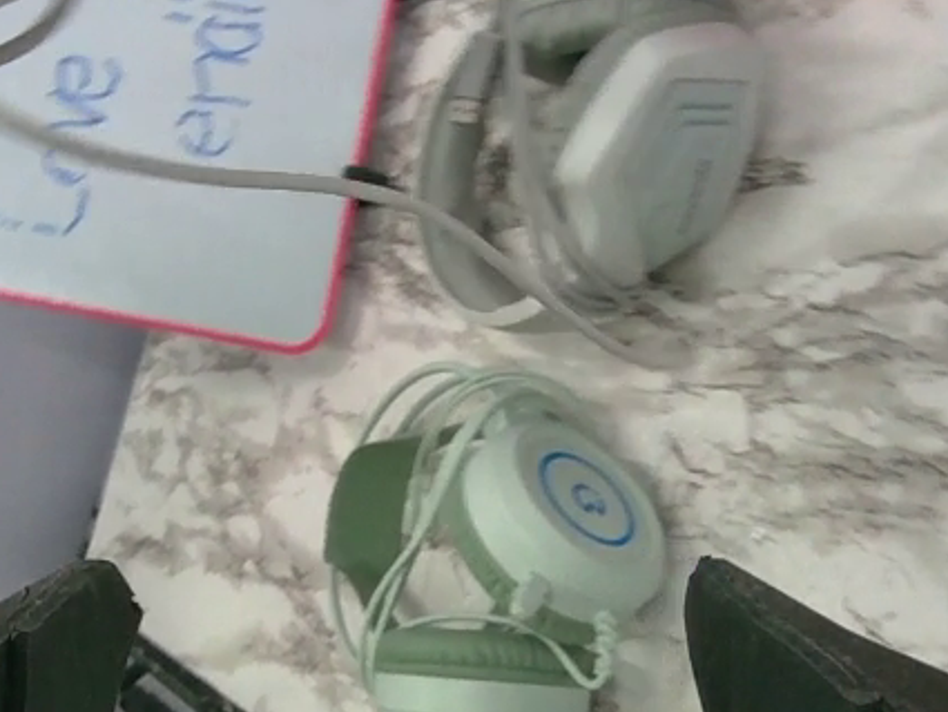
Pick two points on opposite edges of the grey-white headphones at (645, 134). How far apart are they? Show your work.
Actual size ≈ 14.6 cm
Edges: (497, 17), (730, 201)
Size in pixels = √((730 - 497)² + (201 - 17)²) = 297 px
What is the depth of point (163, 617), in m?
0.74
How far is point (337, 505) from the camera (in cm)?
54.9
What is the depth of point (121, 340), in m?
0.88
